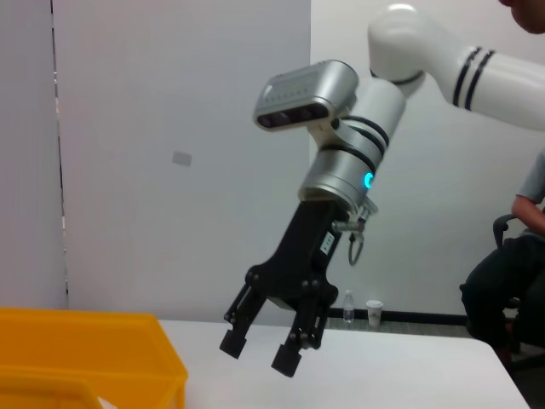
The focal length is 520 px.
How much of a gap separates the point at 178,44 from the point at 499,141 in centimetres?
214.4

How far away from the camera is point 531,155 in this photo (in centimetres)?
252.9

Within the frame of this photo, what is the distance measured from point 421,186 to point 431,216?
165 mm

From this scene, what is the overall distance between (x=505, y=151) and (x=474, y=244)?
1.604 feet

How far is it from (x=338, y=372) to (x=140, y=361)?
0.260m

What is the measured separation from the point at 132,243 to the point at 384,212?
1995 millimetres

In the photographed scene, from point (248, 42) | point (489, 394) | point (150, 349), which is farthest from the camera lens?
point (248, 42)

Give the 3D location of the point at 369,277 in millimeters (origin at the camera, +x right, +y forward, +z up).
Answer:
(544, 2763, -378)

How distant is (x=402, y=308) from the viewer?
9.100 ft

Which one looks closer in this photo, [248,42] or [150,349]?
[150,349]

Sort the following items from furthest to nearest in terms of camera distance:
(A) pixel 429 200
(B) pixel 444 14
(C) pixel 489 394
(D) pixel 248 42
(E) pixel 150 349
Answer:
1. (A) pixel 429 200
2. (B) pixel 444 14
3. (D) pixel 248 42
4. (C) pixel 489 394
5. (E) pixel 150 349

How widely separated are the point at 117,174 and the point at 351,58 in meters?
1.798

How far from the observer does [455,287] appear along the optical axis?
2719 mm

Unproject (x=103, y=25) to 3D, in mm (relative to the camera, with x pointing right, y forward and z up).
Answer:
(-248, 795, 274)

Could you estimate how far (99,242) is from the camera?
85.6 cm

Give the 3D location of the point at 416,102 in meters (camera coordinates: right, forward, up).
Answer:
(0.727, 2.527, 0.503)

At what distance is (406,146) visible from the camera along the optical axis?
2574 millimetres

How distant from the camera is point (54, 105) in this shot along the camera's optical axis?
0.819 meters

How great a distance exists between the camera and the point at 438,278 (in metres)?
2.718

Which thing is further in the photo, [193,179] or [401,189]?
[401,189]

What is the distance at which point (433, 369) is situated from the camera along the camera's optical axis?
66.4 cm

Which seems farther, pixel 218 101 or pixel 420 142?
pixel 420 142

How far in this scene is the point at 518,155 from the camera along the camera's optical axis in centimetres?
253.3
